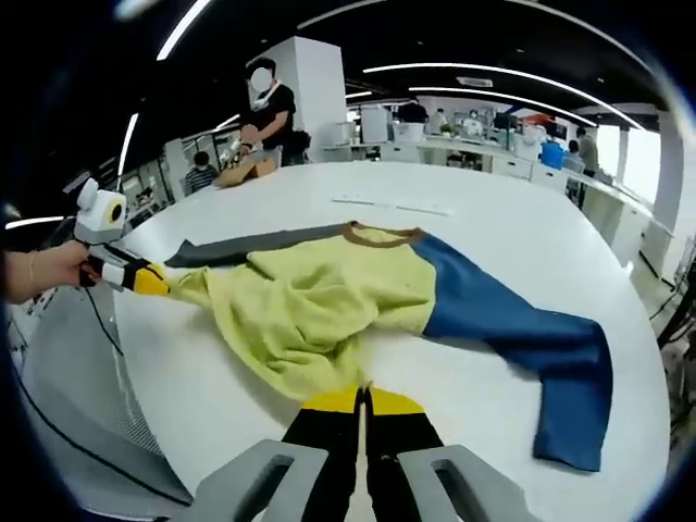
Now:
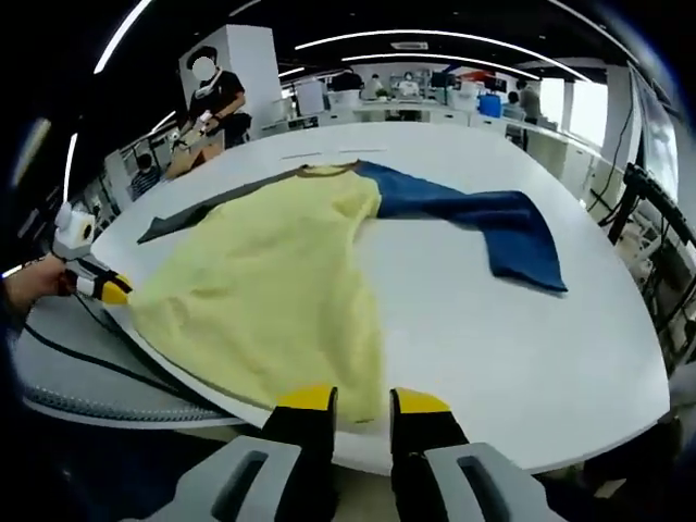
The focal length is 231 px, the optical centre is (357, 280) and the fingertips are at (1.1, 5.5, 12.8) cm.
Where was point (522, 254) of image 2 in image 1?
[573, 421]
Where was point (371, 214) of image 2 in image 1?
[417, 328]
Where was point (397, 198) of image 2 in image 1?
[455, 311]
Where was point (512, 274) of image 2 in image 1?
[552, 458]
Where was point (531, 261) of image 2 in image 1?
[578, 430]
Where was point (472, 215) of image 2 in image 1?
[537, 360]
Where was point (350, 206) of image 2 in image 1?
[396, 303]
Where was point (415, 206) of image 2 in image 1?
[475, 332]
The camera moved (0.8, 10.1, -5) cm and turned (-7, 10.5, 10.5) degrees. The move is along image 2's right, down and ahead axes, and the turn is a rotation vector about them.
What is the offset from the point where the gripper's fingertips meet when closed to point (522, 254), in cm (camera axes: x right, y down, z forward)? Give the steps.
In image 1: (573, 421)
Lens distortion: too large to triangulate
Depth by eye ≈ 20.0 cm
Right of the camera ≈ 17.6 cm
Down from the camera ≈ -2.8 cm
From the fingertips = (right, down, depth) - fingertips = (17.6, -2.8, 20.0) - (1.1, 5.5, 12.8) = (16.5, -8.3, 7.2) cm
If I closed now, would that point be between the fingertips? no
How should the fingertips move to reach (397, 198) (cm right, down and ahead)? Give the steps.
In image 1: (455, 311)
Lens distortion: too large to triangulate
Depth by eye ≈ 28.1 cm
Right of the camera ≈ 5.1 cm
Down from the camera ≈ -10.6 cm
From the fingertips = (right, down, depth) - fingertips = (5.1, -10.6, 28.1) - (1.1, 5.5, 12.8) = (4.0, -16.1, 15.3) cm
If I closed now, would that point be between the fingertips? no
